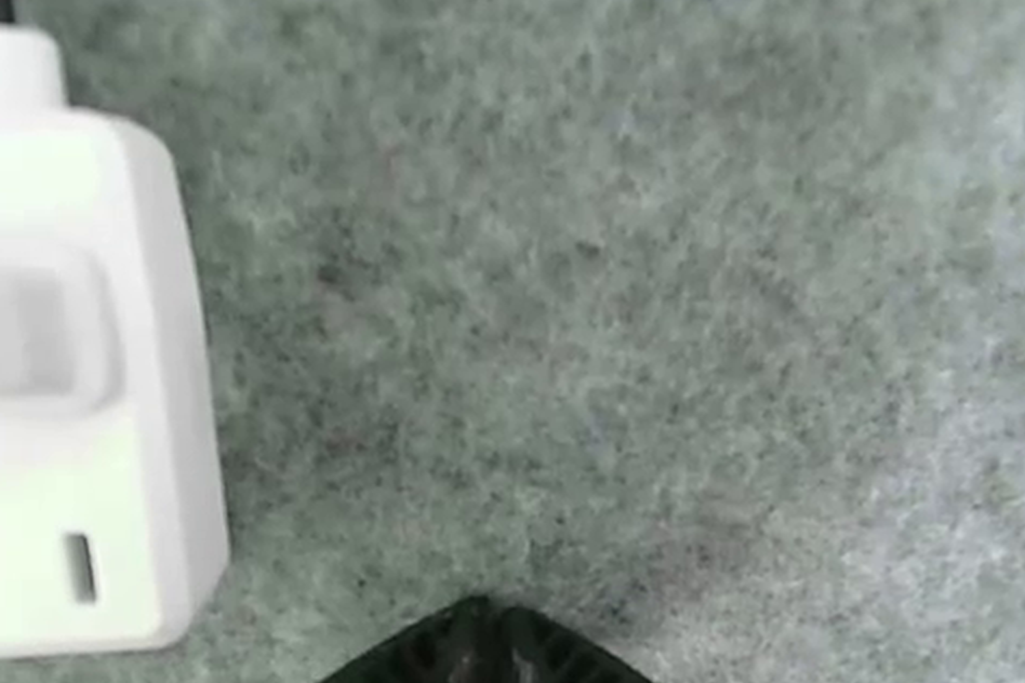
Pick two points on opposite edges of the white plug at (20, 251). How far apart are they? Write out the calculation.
Actual size ≈ 6.5 cm
Edge pixels: (7, 27), (46, 654)
Apparent size = √((46 - 7)² + (654 - 27)²) = 628 px
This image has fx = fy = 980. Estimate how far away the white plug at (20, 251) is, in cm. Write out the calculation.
Depth = focal length × actual size / apparent size = 980 × 6.5 / 628 = 10.1 cm
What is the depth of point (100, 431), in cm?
10.1
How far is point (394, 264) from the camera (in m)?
0.126
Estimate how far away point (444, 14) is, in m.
0.117
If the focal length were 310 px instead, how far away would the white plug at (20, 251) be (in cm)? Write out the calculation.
Depth = focal length × actual size / apparent size = 310 × 6.5 / 628 = 3.2 cm
